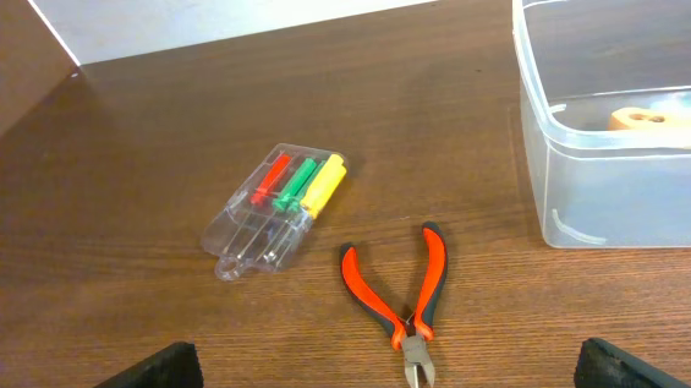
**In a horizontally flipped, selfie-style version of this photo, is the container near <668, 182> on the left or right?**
left

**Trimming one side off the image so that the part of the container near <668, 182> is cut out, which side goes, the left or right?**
right

